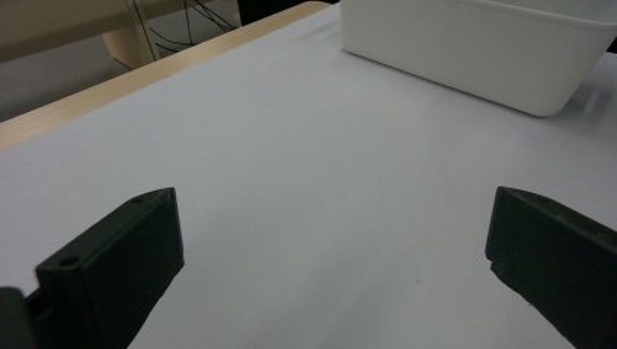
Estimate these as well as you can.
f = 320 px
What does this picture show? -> Two dark gripper jaws are held open over a mostly empty white table, with part of a white plastic container near the far edge and some cables on the floor beyond.
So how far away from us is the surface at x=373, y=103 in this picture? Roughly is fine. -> roughly 347 millimeters
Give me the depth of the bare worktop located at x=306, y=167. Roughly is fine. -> roughly 275 millimeters
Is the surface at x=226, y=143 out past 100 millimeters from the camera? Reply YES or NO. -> YES
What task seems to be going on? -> No clear task; the open gripper is empty.
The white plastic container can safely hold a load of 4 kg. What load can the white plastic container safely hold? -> It can safely hold 4 kg.
